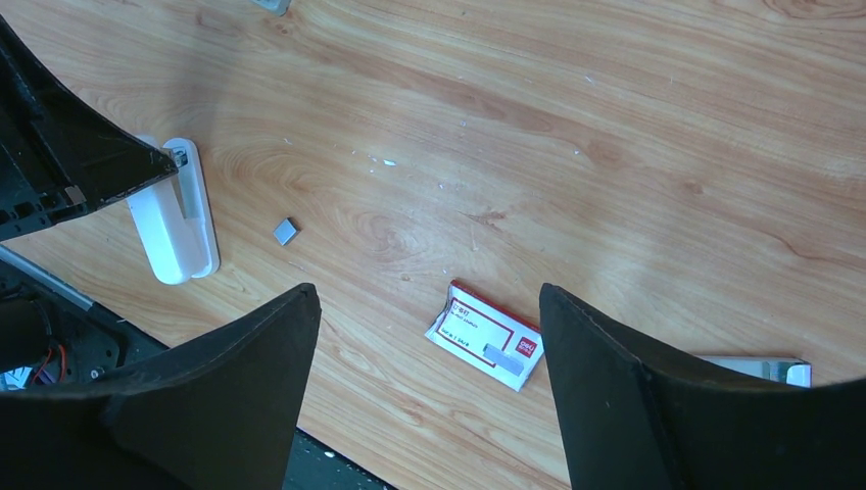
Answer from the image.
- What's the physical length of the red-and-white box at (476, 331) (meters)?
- Around 0.064 m
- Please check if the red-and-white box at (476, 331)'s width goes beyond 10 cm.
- No
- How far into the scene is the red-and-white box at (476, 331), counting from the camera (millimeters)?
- Around 267 mm
